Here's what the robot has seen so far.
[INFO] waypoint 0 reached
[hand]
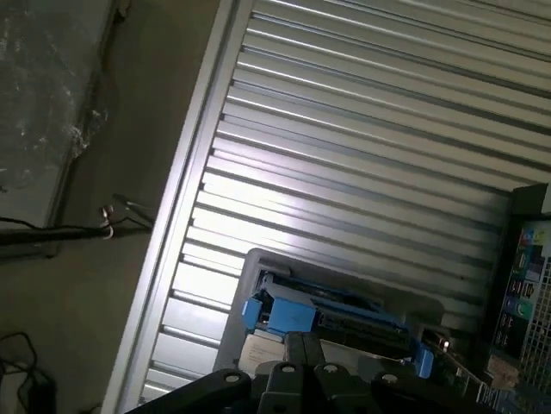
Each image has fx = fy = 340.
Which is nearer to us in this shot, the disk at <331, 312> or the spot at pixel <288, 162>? disk at <331, 312>
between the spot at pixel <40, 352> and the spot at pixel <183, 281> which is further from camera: spot at pixel <40, 352>
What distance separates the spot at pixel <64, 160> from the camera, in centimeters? 112.8
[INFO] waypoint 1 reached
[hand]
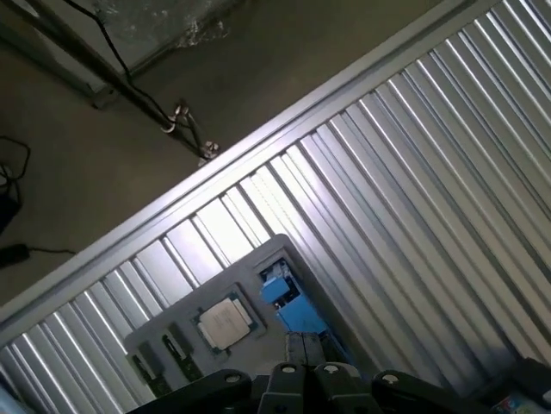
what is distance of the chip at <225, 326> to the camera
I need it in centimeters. 33.6
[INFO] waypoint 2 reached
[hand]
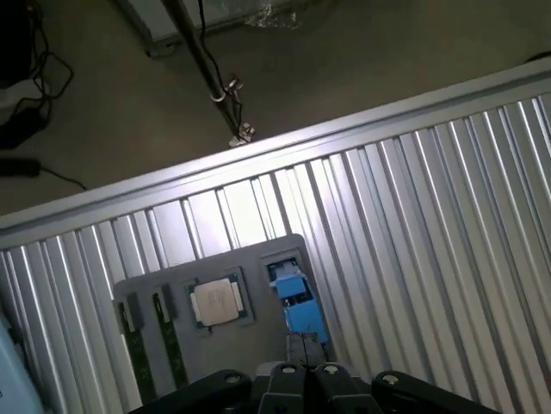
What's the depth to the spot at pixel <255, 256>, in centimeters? 35.2
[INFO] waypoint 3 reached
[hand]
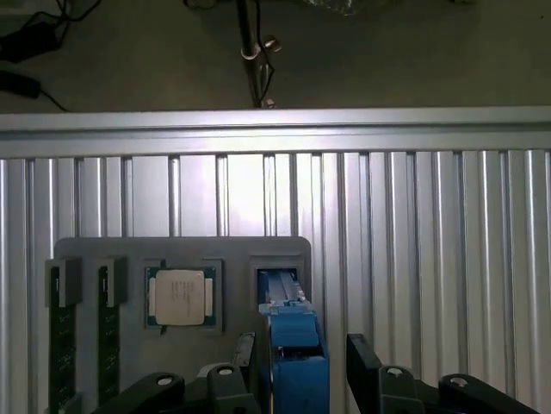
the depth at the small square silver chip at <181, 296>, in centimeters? 25.3
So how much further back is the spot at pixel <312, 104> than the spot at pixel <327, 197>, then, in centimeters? 84.7
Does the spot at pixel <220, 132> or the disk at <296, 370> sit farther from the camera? spot at pixel <220, 132>
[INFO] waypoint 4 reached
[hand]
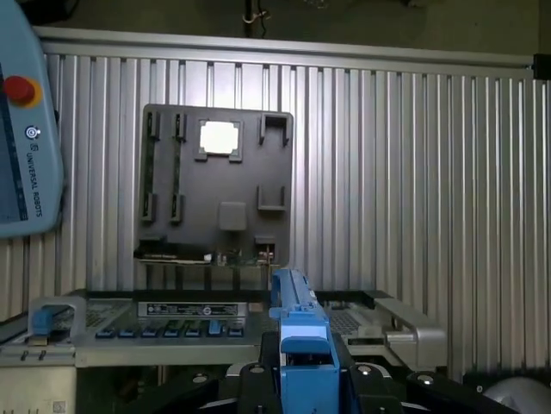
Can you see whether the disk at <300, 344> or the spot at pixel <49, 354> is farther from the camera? spot at pixel <49, 354>
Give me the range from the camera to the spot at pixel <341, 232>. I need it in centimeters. 48.8
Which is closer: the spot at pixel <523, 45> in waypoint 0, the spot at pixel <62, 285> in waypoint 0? spot at pixel <523, 45> in waypoint 0
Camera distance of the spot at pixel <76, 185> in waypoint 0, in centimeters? 124.0
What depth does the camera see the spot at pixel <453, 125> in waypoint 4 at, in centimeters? 51.1
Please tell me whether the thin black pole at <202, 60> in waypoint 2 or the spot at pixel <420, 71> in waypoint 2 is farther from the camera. spot at pixel <420, 71> in waypoint 2
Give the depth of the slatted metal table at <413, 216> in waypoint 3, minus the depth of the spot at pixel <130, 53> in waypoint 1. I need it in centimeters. -85.2
